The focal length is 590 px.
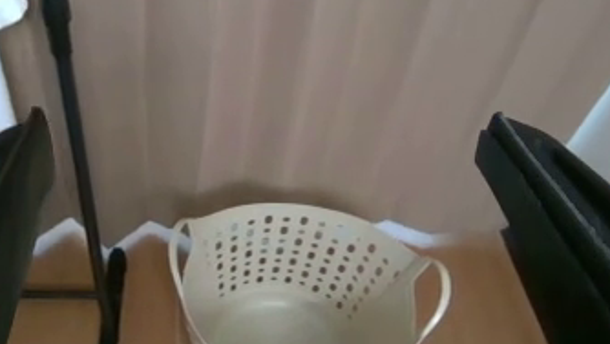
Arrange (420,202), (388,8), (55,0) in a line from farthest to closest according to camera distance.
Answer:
(420,202) > (388,8) > (55,0)

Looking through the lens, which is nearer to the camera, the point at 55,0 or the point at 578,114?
the point at 55,0

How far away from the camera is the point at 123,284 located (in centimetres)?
131.4

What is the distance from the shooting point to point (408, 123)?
4.013ft

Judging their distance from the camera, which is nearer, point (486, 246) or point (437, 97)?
point (437, 97)

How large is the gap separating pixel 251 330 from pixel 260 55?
0.586m

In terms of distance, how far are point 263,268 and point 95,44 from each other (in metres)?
0.576

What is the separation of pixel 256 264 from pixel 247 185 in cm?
18.9

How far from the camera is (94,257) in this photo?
3.223 ft

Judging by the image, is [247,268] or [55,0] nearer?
[55,0]

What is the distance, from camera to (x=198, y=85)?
3.544 ft

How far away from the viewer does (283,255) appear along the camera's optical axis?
1.233 m

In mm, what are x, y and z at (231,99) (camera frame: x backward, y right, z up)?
(-1118, -145, 139)

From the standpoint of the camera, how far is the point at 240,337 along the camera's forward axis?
1238 mm

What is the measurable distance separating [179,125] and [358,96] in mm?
357

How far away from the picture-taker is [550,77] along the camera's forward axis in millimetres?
1164

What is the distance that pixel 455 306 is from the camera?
4.779 ft

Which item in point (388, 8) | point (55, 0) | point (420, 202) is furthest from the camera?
point (420, 202)

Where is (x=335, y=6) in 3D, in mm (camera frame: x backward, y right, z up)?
(-981, 47, 274)

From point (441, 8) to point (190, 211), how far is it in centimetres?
71.3

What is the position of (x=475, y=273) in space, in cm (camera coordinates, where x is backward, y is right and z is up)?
(-153.6, 42.0, -25.3)

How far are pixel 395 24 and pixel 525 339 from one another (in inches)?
32.65

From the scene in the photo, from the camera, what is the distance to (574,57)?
1128 mm
